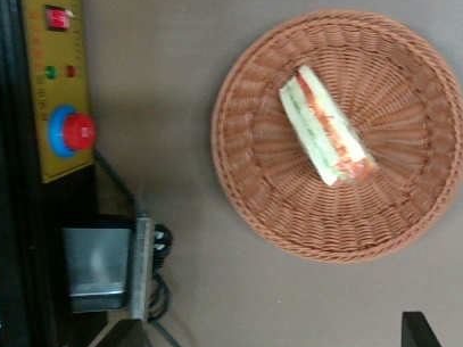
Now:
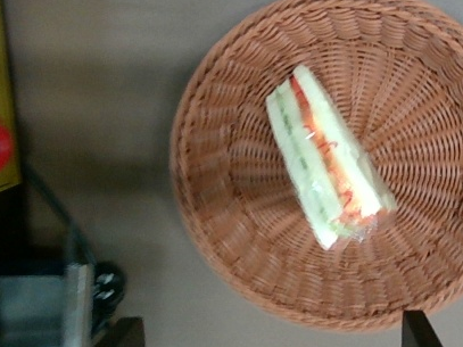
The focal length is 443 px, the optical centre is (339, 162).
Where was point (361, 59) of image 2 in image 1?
[346, 60]
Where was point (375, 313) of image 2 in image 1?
[366, 247]
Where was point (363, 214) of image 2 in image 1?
[353, 160]
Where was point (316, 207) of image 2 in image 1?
[321, 159]
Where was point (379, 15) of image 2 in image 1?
[358, 28]
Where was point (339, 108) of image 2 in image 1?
[333, 95]
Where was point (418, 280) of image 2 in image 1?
[396, 222]
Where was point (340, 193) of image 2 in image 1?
[337, 148]
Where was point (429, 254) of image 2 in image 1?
[403, 203]
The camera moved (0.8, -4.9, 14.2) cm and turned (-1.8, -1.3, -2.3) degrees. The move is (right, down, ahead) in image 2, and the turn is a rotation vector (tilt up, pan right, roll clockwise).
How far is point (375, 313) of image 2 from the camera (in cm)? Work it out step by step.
Match in image 1: (366, 247)
Lens distortion: small
With the camera's turn undone = (366, 247) rotated by (1.8, 1.3, 2.3) degrees = (373, 234)
Shift in y = 234 - 313 = -79 px
Pixels from centre = 234 - 162 = 72 px
Depth = (focal length * move down - pixels from centre * move ahead) / shift = (443 * (-4.9) - 72 * 14.2) / (-79) = (-2170.7 - 1022.4) / (-79) = -3193.1 / (-79) = 40.4 cm
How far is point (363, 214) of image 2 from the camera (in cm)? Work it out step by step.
Match in image 1: (353, 160)
Lens distortion: small
With the camera's turn undone = (353, 160) rotated by (1.8, 1.3, 2.3) degrees = (363, 147)
Shift in y = 147 - 214 = -67 px
Pixels from centre = 147 - 162 = -15 px
Depth = (focal length * move down - pixels from centre * move ahead) / shift = (443 * (-4.9) - (-15) * 14.2) / (-67) = (-2170.7 - (-213)) / (-67) = -1957.7 / (-67) = 29.2 cm
